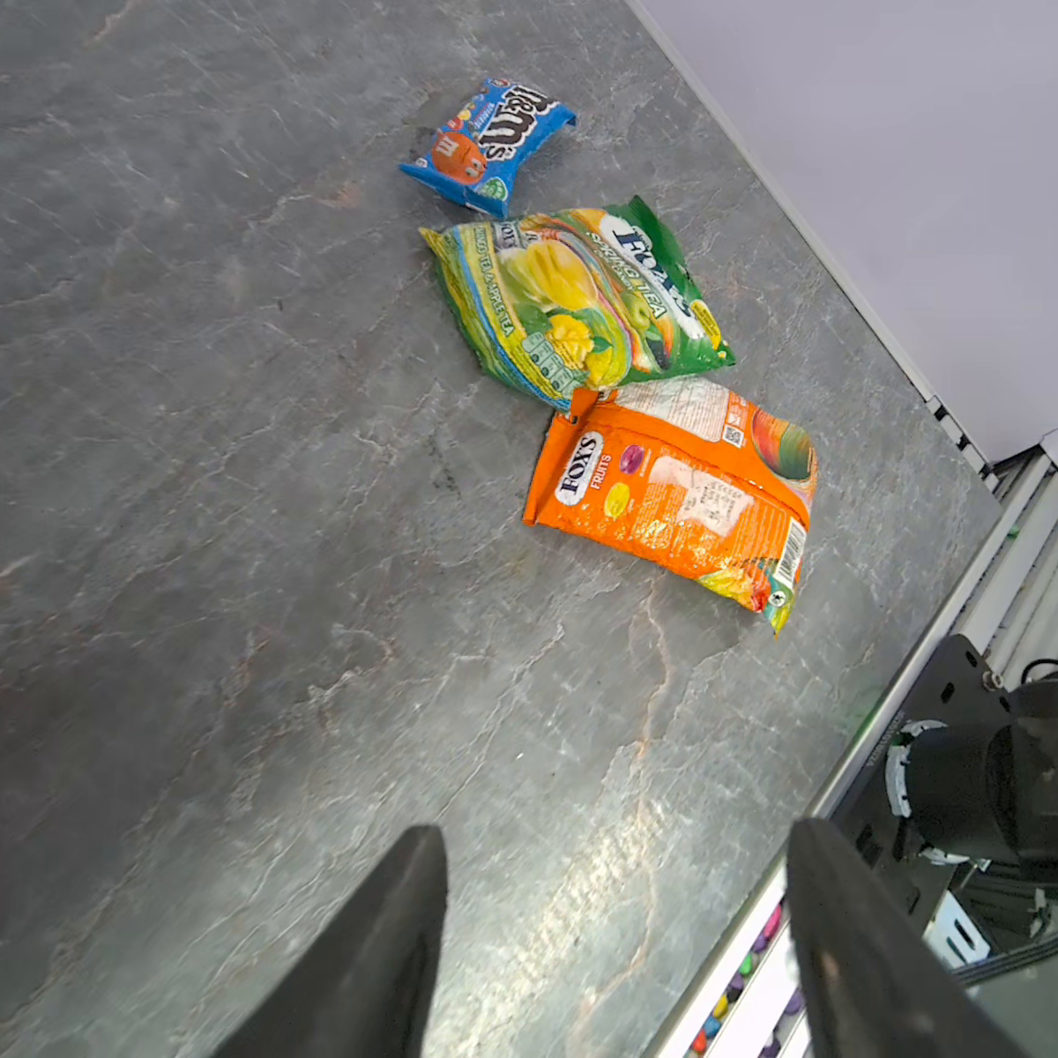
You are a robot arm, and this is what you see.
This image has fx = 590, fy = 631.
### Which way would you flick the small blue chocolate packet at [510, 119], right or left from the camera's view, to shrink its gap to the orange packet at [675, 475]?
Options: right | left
right

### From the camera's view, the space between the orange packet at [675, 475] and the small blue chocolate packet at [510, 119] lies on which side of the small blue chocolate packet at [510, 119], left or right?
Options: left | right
right

